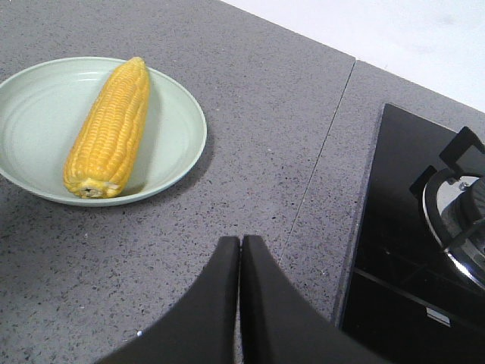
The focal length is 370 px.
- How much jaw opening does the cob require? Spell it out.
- five centimetres
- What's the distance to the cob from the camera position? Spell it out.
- twenty-nine centimetres
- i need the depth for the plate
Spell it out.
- thirty-eight centimetres
